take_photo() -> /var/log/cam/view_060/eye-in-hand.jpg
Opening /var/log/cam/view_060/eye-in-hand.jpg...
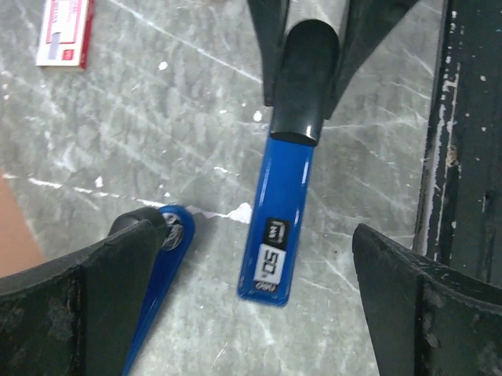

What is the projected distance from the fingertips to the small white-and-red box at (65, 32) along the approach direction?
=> Around 207 mm to go.
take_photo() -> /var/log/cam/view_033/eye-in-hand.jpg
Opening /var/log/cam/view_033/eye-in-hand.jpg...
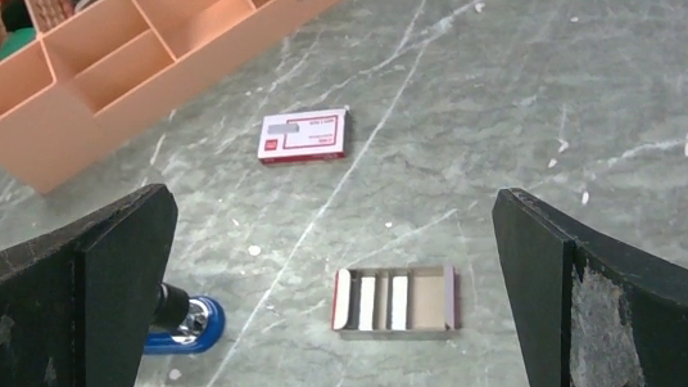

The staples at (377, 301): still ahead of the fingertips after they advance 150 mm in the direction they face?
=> No.
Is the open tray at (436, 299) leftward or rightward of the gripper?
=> Easy: right.
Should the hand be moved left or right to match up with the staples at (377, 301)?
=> I'm going with right.
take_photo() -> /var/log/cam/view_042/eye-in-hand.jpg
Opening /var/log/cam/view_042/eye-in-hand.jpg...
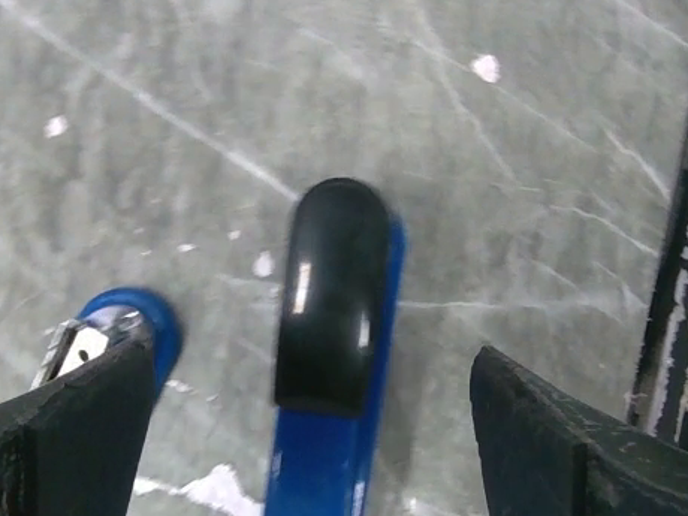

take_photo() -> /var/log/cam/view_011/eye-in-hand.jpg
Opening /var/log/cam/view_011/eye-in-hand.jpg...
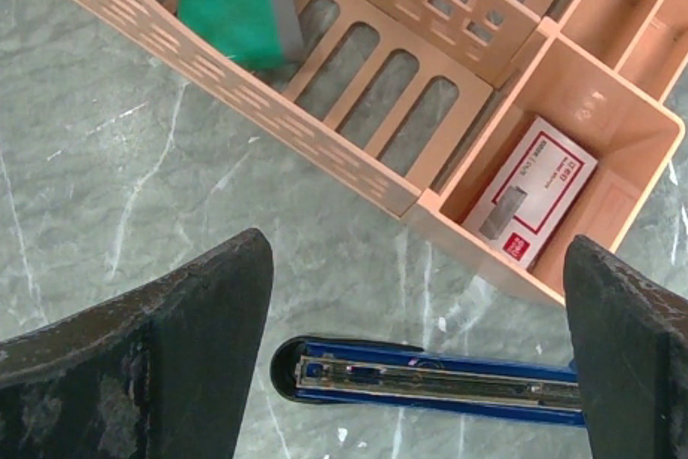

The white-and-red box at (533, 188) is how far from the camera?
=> About 306 mm from the camera.
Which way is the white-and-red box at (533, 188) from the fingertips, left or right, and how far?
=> Looks like 49 mm right.
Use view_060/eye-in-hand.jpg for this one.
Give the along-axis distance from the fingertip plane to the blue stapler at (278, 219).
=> 15 mm in the pointing direction.
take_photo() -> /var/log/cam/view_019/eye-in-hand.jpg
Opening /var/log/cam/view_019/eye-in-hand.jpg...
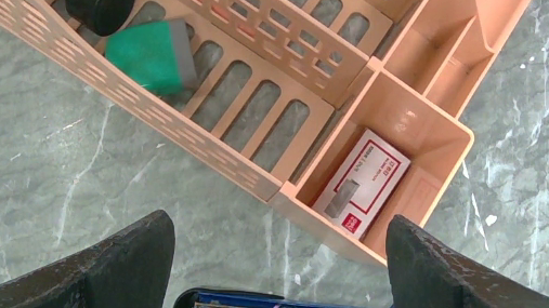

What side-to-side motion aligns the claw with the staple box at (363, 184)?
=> I'd say 48 mm right.
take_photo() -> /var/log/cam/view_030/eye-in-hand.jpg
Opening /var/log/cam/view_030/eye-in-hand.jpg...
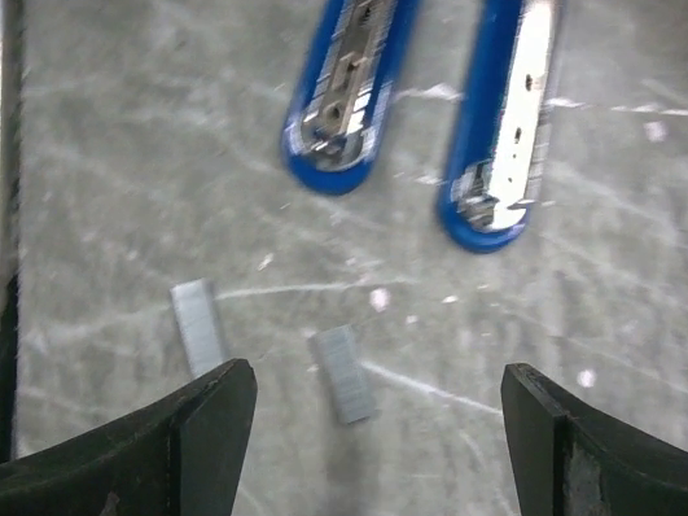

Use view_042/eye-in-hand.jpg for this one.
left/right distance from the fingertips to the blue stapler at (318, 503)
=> For the blue stapler at (318, 503): 1 mm right.
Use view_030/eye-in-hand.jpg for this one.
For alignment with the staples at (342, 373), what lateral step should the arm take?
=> Close to 17 mm left.
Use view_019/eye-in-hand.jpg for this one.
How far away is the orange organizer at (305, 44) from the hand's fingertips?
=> Distance is 147 mm.
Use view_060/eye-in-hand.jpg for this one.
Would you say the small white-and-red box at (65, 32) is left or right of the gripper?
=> Left, that's it.
